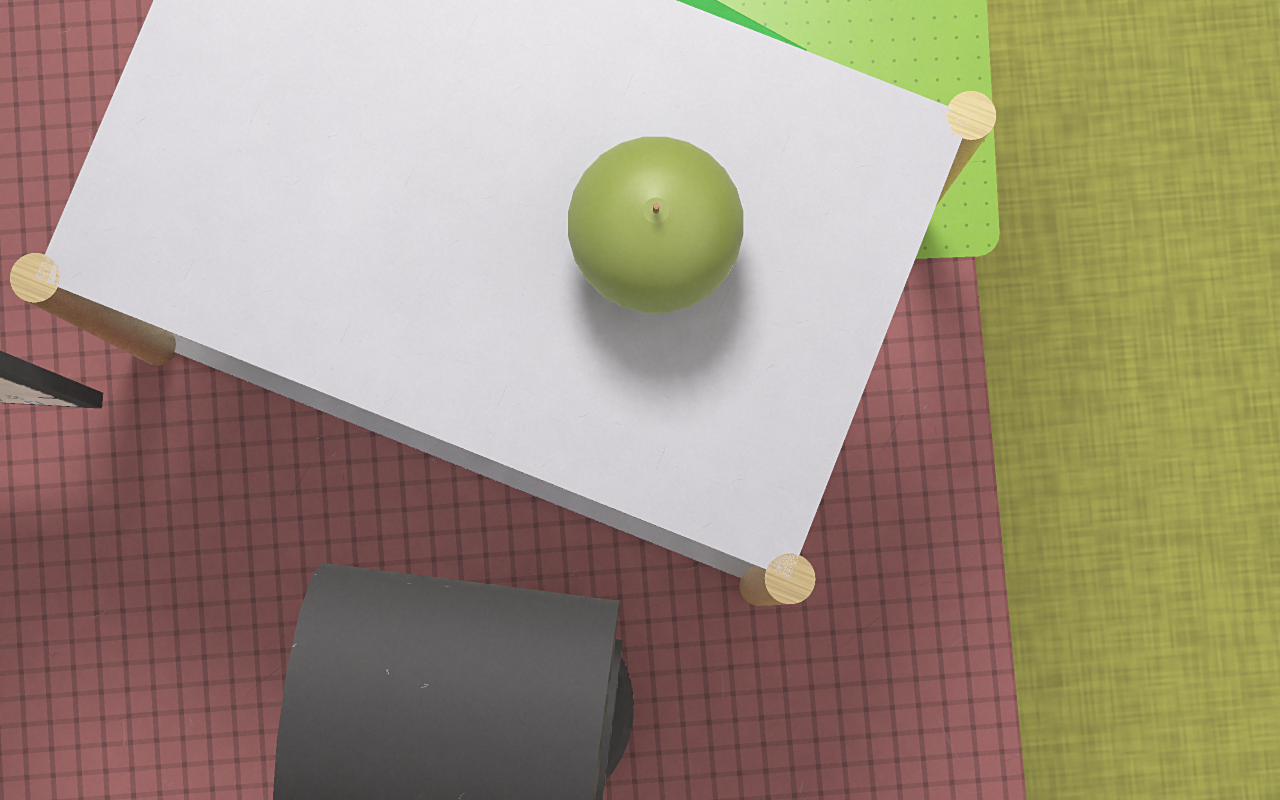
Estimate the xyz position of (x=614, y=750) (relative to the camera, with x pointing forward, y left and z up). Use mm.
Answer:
(1158, 13, -180)

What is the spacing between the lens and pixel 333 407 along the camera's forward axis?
1.205 m

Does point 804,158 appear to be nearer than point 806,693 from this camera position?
Yes

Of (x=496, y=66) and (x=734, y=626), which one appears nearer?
(x=496, y=66)

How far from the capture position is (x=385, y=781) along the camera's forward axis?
0.644 metres

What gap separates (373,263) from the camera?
3.175 ft

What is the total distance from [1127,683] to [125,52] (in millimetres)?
993

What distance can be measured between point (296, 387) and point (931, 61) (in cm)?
38.7

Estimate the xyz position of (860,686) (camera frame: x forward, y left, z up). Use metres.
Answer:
(1.196, -0.117, -0.152)

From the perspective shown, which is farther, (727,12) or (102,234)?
(727,12)

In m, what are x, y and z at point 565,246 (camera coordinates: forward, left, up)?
(0.968, 0.032, 0.066)

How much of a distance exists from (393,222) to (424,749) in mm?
375

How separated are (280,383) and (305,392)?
14 mm

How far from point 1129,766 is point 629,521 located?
773 mm

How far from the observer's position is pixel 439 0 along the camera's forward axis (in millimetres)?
979

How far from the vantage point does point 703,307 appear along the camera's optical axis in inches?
38.03

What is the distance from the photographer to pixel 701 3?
117.5cm

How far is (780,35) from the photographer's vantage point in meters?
1.174

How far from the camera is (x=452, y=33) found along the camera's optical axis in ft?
3.206

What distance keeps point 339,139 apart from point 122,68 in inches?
12.00

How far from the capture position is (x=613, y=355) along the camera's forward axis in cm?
96.4
